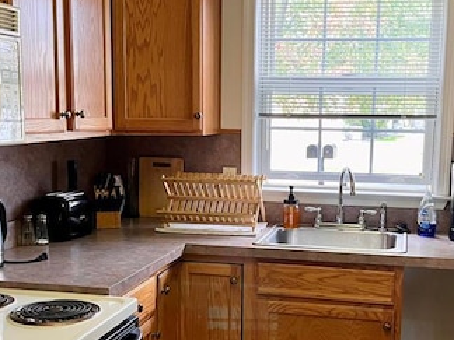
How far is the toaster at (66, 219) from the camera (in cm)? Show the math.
Edge pixels: (30, 210), (94, 210)
Real size ≈ 26.3 cm
Size in pixels = 94 - 30 = 64 px
Focal length ≈ 660 px
Depth = focal length · real size / size in pixels = 660 · 26.3 / 64 = 271.2 cm
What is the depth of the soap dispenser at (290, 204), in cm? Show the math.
Edge pixels: (292, 186), (290, 228)
Real size ≈ 19.8 cm
Size in pixels = √((292 - 290)² + (228 - 186)²) = 42 px
Depth = focal length · real size / size in pixels = 660 · 19.8 / 42 = 311.1 cm
